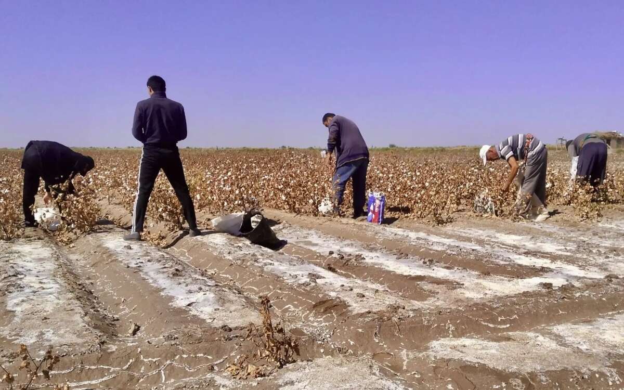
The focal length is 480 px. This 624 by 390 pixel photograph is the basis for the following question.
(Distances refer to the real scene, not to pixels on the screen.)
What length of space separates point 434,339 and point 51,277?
3.37 meters

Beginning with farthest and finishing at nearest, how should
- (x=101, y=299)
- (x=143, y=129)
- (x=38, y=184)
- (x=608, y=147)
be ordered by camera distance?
1. (x=608, y=147)
2. (x=38, y=184)
3. (x=143, y=129)
4. (x=101, y=299)

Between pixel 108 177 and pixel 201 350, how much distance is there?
1013cm

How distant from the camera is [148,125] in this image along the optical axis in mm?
5598

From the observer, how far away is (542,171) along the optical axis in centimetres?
728

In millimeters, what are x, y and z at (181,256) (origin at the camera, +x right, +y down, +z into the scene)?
(-1516, 714, 5543)

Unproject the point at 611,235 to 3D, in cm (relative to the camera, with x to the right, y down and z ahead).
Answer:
(387, 53, 617)

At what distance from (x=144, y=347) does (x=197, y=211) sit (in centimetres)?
543

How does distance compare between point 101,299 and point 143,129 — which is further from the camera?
point 143,129

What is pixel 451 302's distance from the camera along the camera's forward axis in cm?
371

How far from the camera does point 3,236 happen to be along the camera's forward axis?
5.86m

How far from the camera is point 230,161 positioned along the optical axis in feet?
54.4

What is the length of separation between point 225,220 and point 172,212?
99 centimetres

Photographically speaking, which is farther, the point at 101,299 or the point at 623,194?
the point at 623,194

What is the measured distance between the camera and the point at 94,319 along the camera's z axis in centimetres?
336

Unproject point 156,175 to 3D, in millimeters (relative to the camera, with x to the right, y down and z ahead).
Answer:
(-1889, -236, 5801)

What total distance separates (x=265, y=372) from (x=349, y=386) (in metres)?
0.47

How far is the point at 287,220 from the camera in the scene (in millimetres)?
7473

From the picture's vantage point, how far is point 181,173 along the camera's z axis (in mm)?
5926

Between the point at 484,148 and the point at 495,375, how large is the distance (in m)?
5.31

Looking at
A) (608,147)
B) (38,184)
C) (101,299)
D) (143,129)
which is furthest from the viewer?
(608,147)

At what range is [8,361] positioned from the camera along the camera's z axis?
103 inches

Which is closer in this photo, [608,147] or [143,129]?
[143,129]
